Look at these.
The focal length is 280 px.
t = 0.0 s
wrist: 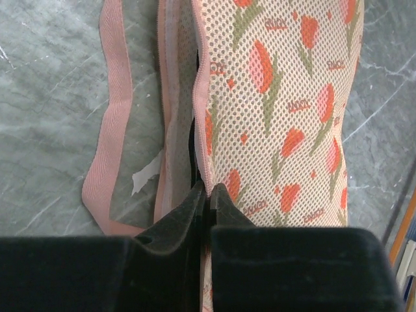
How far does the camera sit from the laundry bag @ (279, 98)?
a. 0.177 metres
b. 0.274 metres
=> a
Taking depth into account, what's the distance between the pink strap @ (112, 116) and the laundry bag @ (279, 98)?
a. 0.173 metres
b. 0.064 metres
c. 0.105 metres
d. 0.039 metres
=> c
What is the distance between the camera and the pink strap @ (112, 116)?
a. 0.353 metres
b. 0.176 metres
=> b
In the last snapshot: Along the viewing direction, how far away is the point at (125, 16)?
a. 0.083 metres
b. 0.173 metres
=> b
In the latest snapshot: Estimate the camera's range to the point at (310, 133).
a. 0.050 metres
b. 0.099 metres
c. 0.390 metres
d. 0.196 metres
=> d
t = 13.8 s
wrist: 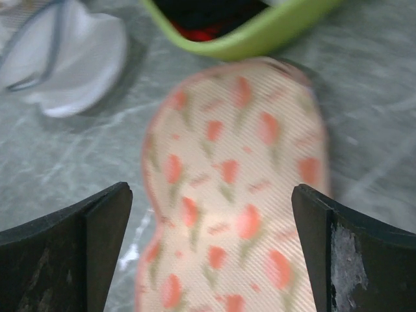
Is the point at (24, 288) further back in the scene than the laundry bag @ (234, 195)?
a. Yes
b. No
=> b
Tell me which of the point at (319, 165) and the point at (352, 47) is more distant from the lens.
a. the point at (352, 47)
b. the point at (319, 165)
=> a
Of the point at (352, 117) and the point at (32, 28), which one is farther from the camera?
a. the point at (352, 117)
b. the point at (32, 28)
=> b
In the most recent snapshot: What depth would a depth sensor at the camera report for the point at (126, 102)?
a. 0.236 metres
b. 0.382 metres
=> b
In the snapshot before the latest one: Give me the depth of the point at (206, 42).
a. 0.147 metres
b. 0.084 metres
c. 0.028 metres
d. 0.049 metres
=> a
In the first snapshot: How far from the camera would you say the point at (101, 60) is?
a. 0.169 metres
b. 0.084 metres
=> a
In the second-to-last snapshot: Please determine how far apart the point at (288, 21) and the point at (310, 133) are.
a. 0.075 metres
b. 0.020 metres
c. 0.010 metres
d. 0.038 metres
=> a
